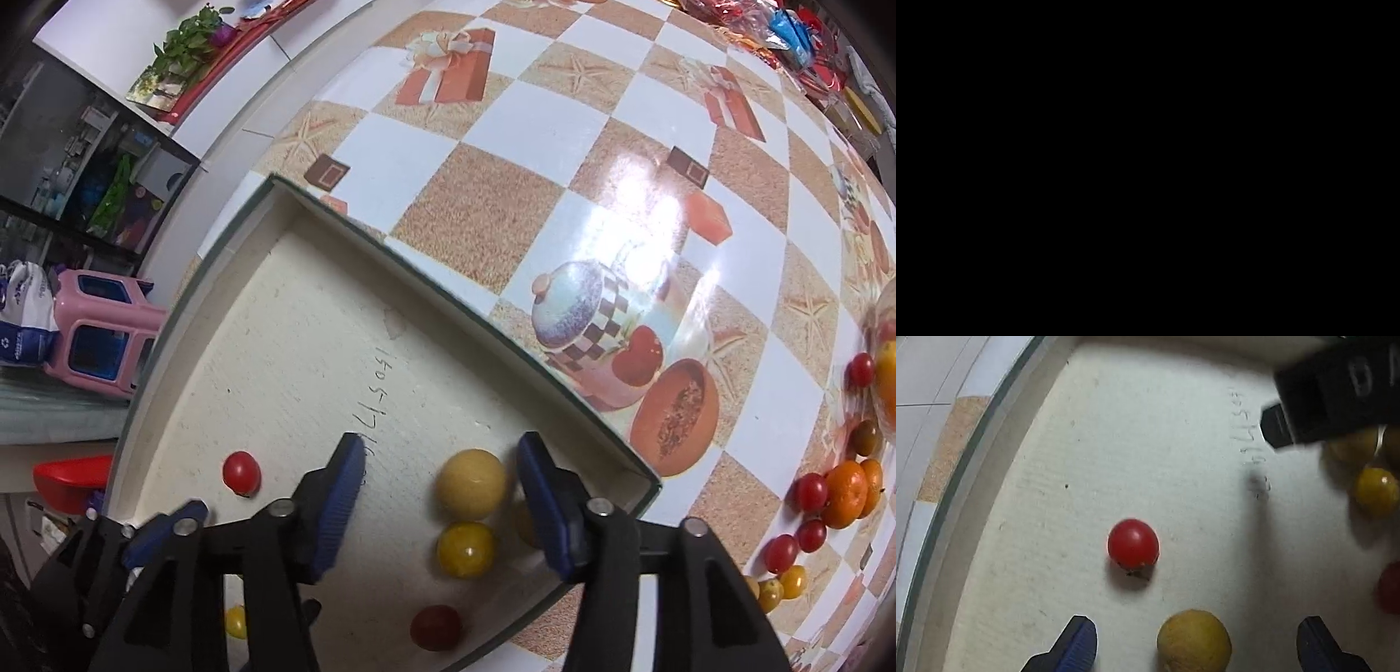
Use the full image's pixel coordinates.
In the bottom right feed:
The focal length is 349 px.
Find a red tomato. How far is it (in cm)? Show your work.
Position in the image: (1132, 544)
Edges: (1108, 534), (1158, 559)
Apparent span = √((1158 - 1108)² + (559 - 534)²) = 56 px
True span ≈ 2.1 cm
Distance from the camera = focal length · true span / apparent span = 349 · 2.1 / 56 = 13.1 cm
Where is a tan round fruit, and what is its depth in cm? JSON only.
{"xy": [1194, 648], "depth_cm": 11.2}
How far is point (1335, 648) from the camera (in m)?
0.09
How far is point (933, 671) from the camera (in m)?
0.12
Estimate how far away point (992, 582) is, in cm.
13.7
